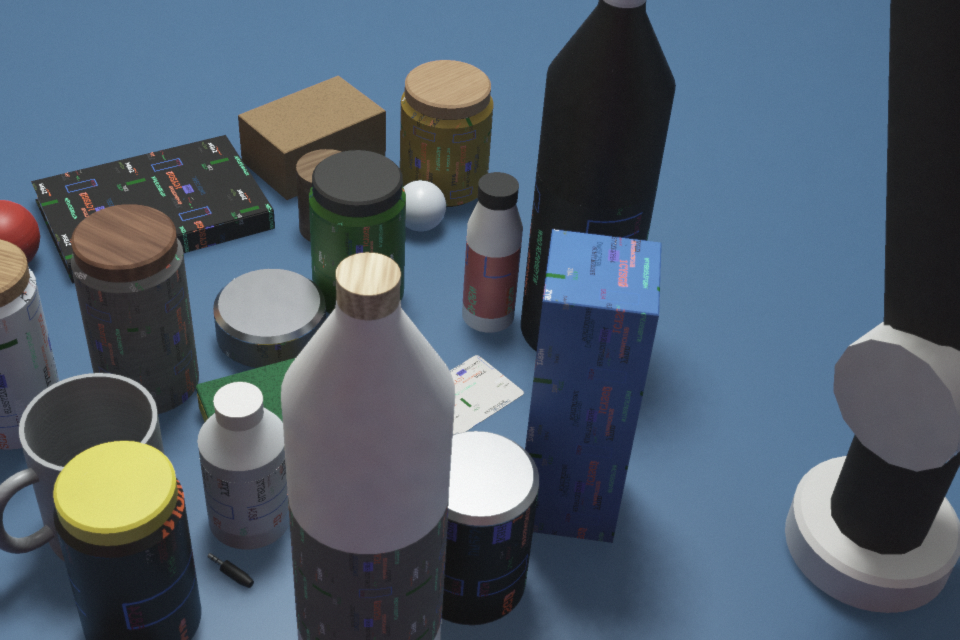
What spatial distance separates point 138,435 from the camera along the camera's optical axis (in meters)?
0.87

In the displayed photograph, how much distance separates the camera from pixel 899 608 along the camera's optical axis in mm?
850

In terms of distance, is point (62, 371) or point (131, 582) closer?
point (131, 582)

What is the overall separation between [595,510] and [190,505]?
0.28 meters

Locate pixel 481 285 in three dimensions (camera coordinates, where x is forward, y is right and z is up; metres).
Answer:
(1.000, 0.001, 0.027)

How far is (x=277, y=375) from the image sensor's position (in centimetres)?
95.1

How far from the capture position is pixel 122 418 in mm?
863

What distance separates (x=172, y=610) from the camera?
2.528ft

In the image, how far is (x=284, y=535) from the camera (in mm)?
876

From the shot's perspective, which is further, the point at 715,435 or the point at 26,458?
the point at 715,435

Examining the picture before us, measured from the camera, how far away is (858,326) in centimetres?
106.2

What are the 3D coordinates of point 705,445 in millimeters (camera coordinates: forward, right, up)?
(957, 166, -92)

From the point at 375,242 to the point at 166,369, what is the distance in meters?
0.18

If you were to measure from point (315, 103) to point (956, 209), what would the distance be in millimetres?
634

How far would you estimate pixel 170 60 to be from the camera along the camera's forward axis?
129.5cm

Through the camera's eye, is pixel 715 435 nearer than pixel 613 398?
No

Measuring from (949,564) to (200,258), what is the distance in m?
0.62
